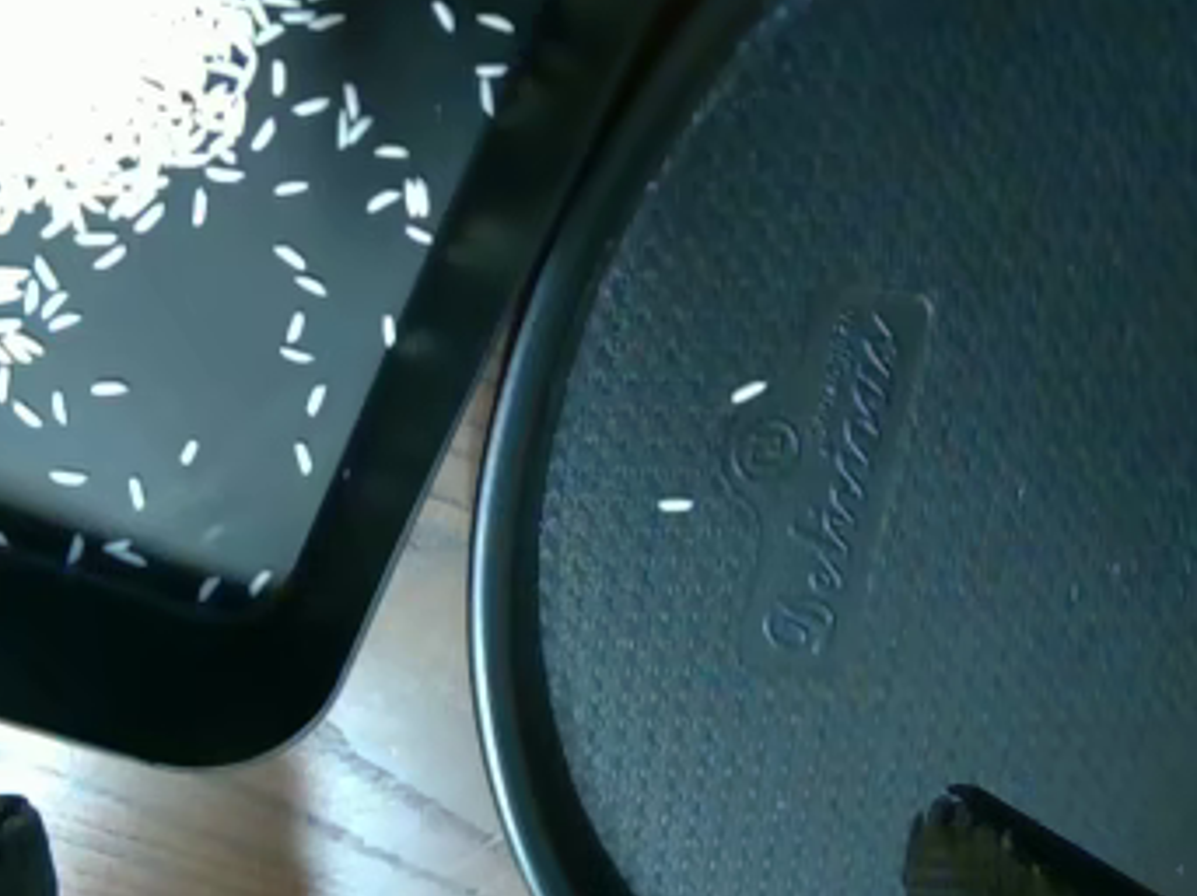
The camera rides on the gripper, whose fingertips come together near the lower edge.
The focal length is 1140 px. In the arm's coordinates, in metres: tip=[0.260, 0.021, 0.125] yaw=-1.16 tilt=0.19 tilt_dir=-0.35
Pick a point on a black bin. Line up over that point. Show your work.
Black bin: pixel (372, 519)
Spot straight below the gripper: (392, 418)
Gap right in the picture: about -0.004 m
Gap up in the picture: about -0.018 m
Picture right, in the arm's axes = (cos(yaw), sin(yaw)) = (cos(-1.16), sin(-1.16)) = (0.399, -0.917)
Picture up, in the arm's axes = (-sin(yaw), cos(yaw)) = (0.917, 0.399)
Move = gap right * picture right + gap up * picture up = -0.004 * (0.399, -0.917) + (-0.018) * (0.917, 0.399) = (-0.018, -0.004) m
Target = tip + move = (0.260, 0.021) + (-0.018, -0.004) = (0.242, 0.017) m
Length of the move = sqrt((-0.018)^2 + (-0.004)^2) = 0.018 m
Lined up before moving (within 0.02 m)? 0.018 < 0.02, so yes
